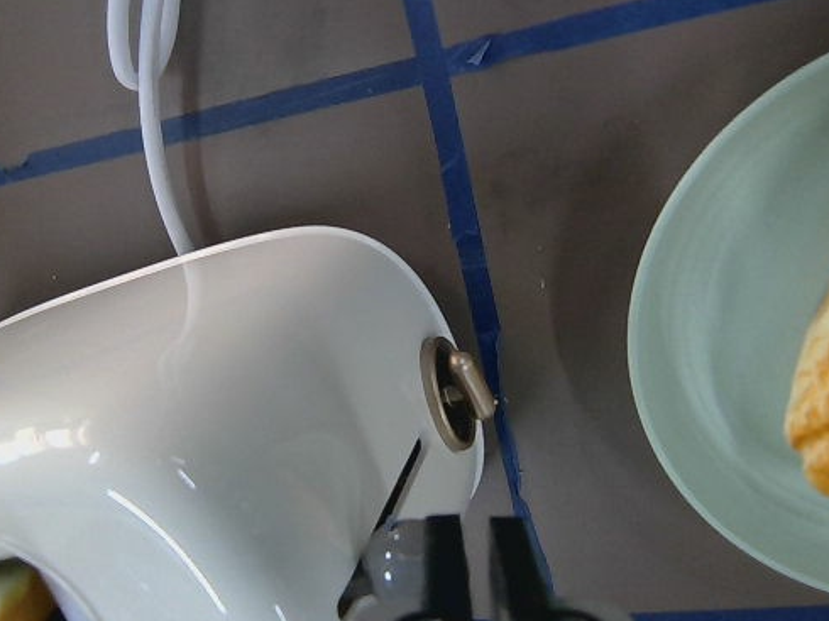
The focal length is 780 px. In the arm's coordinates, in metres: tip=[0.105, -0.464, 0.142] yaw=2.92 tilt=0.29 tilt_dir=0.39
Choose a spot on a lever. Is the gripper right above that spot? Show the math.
Lever: at (393, 555)
Where the gripper would land: (539, 339)
Error right in the picture ≈ -0.020 m
Error up in the picture ≈ -0.004 m
Picture right, in the arm's axes = (cos(yaw), sin(yaw)) = (cos(2.92), sin(2.92)) = (-0.976, 0.220)
Picture up, in the arm's axes = (-sin(yaw), cos(yaw)) = (-0.220, -0.976)
Move = error right × picture right + error up × picture up = -0.020 × (-0.976, 0.220) + (-0.004) × (-0.220, -0.976) = (0.020, 0.000) m
New position = tip + move = (0.105, -0.464) + (0.020, 0.000) = (0.125, -0.464) m
Distance to move = √(0.020² + 0.000²) = 0.02000 m
Lined up (within 0.02 m)? 0.02000 ≥ 0.02, so no
